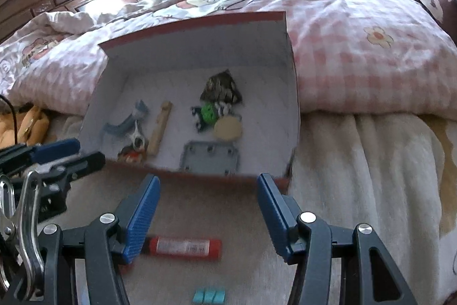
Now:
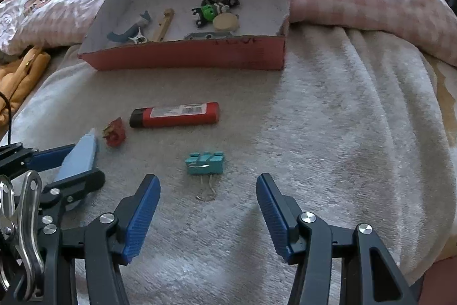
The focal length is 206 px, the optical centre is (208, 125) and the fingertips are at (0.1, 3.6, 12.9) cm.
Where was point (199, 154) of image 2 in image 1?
[204, 291]
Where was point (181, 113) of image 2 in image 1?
[186, 252]
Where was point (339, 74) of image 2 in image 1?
[344, 195]
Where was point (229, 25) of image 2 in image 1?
[231, 136]
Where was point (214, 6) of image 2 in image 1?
[215, 108]
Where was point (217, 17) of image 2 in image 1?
[218, 122]
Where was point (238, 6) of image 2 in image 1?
[240, 102]
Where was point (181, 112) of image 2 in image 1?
[185, 250]
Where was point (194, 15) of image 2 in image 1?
[194, 117]
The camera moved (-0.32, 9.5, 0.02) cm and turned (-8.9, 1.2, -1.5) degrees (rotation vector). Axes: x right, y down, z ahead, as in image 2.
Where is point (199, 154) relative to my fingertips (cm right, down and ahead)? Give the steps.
In image 1: (204, 291)
Lens distortion: too large to triangulate
Estimated depth ≈ 14.9 cm
Right of the camera = (x − centre x) × depth ÷ focal length = (199 − 208) × 14.9 ÷ 206 = -0.7 cm
Down from the camera = (y − centre y) × depth ÷ focal length = (154 − 125) × 14.9 ÷ 206 = 2.1 cm
Offset = (right, down, depth) − fingertips = (-0.7, 2.1, 14.9) − (0.1, 3.6, 12.9) = (-0.8, -1.5, 2.0) cm
Between the fingers? no
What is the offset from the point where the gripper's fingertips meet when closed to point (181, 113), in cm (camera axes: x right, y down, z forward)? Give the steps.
In image 1: (186, 252)
Lens distortion: too large to triangulate
Estimated depth ≈ 17.1 cm
Right of the camera = (x − centre x) × depth ÷ focal length = (181 − 208) × 17.1 ÷ 206 = -2.2 cm
Down from the camera = (y − centre y) × depth ÷ focal length = (113 − 125) × 17.1 ÷ 206 = -1.0 cm
Offset = (right, down, depth) − fingertips = (-2.2, -1.0, 17.1) − (0.1, 3.6, 12.9) = (-2.3, -4.6, 4.2) cm
Between the fingers? no
